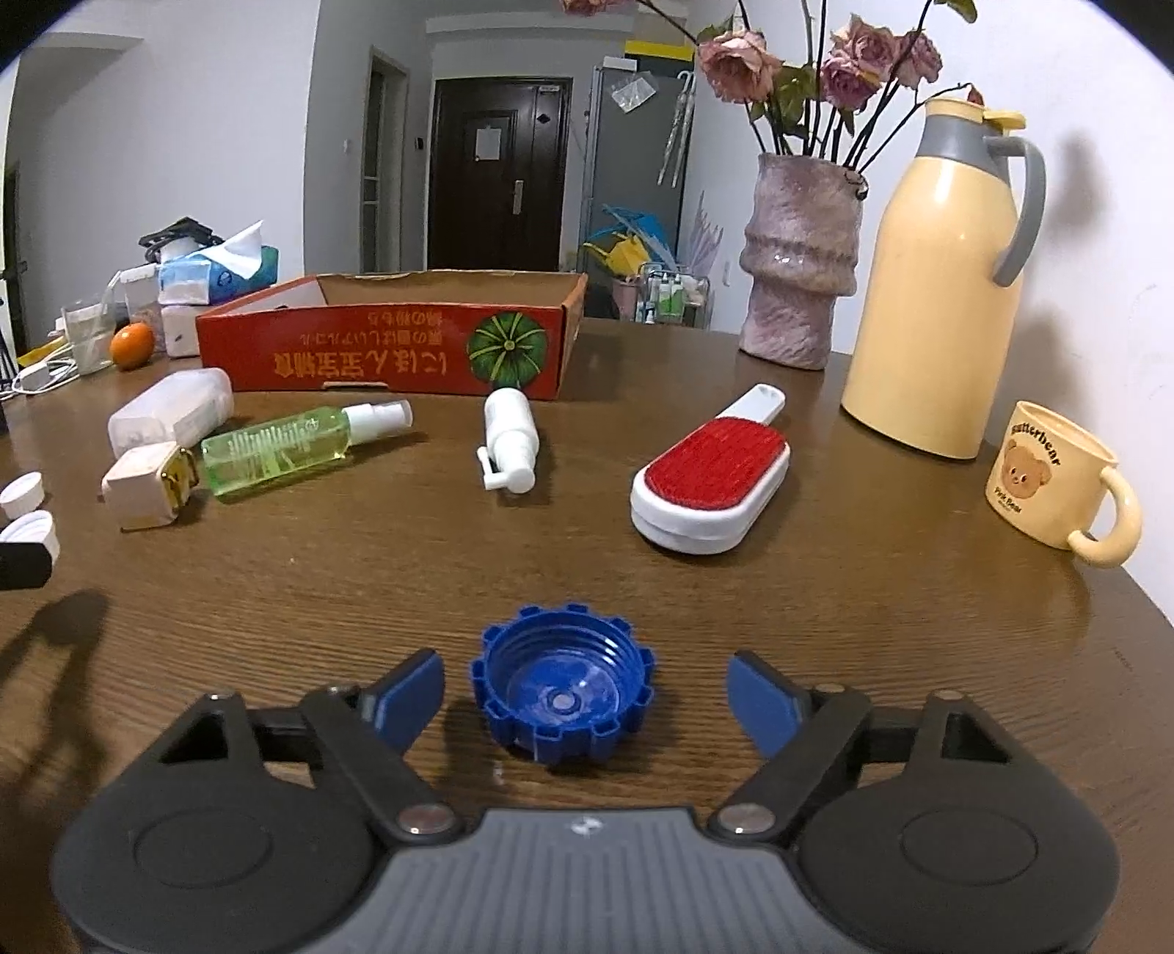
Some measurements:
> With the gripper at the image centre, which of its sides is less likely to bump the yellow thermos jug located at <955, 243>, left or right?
Left
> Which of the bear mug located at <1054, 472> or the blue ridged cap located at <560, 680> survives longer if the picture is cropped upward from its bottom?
The bear mug
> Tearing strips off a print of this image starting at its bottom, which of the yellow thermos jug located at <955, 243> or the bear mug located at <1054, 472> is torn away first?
The bear mug
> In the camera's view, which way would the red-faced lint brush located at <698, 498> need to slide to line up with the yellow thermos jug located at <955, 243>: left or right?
Right
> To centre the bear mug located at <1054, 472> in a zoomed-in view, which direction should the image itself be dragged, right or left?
Left
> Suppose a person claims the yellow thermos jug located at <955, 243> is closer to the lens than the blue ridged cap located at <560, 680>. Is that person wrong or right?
Wrong
